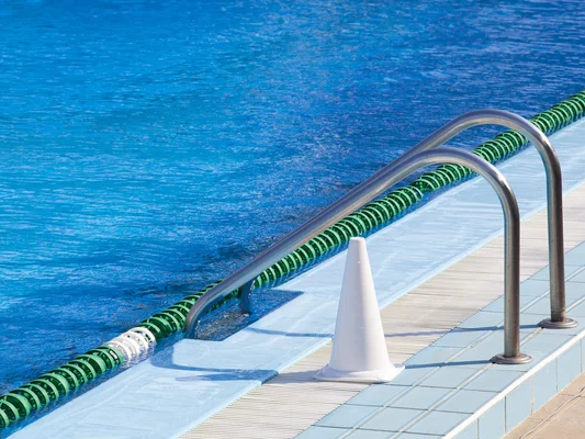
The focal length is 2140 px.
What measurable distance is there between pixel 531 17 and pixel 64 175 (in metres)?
9.30

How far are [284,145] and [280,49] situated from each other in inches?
209

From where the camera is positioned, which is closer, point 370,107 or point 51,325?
point 51,325

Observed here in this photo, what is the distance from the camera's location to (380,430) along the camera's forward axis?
18.4ft

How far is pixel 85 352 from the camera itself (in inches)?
326

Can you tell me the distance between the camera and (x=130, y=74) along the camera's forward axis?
17916mm

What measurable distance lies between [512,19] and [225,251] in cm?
1127

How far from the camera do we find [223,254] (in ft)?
34.7

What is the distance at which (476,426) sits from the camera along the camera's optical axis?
5671 millimetres

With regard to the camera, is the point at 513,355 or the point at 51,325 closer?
the point at 513,355

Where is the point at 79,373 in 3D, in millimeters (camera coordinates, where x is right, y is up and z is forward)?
(-725, -525, 7291)

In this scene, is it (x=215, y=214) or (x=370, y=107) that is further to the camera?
(x=370, y=107)

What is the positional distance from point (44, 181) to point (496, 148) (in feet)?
8.93

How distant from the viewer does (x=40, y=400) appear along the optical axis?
698 centimetres

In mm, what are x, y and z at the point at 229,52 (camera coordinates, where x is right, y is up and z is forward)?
(-562, 1504, 19252)

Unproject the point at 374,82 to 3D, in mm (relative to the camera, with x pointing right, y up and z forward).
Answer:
(655, 1087, 17046)

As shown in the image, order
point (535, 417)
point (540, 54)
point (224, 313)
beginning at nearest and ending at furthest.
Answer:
point (535, 417), point (224, 313), point (540, 54)

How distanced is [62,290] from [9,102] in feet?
21.7

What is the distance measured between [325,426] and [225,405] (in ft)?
1.48

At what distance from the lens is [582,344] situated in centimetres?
656

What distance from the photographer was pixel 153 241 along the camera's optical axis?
11.1m

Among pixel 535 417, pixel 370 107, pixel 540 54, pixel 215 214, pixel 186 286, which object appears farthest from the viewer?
pixel 540 54

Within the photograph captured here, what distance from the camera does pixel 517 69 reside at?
17.6 metres
